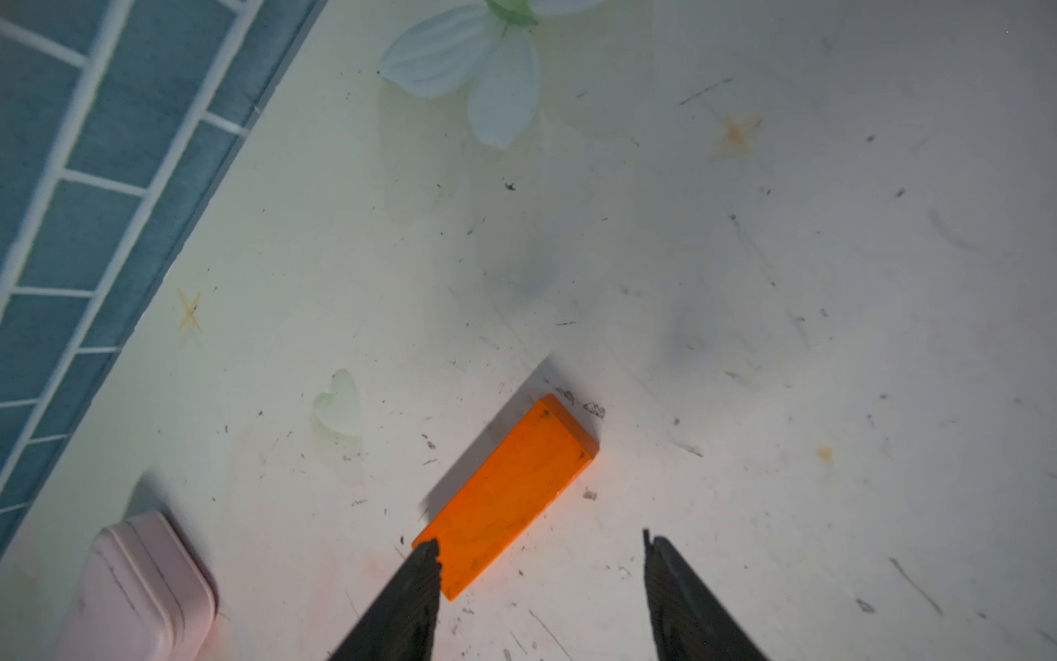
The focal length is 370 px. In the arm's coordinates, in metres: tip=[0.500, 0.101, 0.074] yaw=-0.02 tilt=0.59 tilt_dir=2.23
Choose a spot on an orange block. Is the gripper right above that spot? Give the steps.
Orange block: at (548, 448)
Spot straight below the gripper: (591, 479)
Offset right in the picture ≈ -0.012 m
Offset up in the picture ≈ 0.013 m
Picture right, in the arm's axes = (cos(yaw), sin(yaw)) = (cos(-0.02), sin(-0.02)) = (1.000, -0.020)
Picture up, in the arm's axes = (-sin(yaw), cos(yaw)) = (0.020, 1.000)
Move = offset right × picture right + offset up × picture up = -0.012 × (1.000, -0.020) + 0.013 × (0.020, 1.000) = (-0.012, 0.013) m
Target = tip + move = (0.500, 0.101) + (-0.012, 0.013) = (0.488, 0.114) m
Distance to move = √((-0.012)² + 0.013²) = 0.018 m
Lined up (within 0.02 m)? 0.018 < 0.02, so yes
